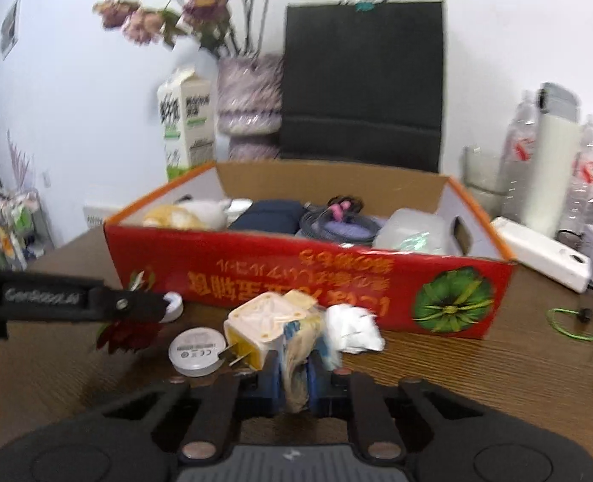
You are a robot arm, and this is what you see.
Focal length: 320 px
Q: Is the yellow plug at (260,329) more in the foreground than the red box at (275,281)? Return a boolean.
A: true
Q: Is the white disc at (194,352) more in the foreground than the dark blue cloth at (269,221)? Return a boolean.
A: true
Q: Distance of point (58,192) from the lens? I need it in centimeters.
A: Close to 114.3 centimeters.
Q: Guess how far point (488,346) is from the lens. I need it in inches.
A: That's 7.9 inches.
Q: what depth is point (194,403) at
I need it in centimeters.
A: 7.6 centimeters or so.
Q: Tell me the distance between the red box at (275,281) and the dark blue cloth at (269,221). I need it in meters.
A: Around 0.124 meters.
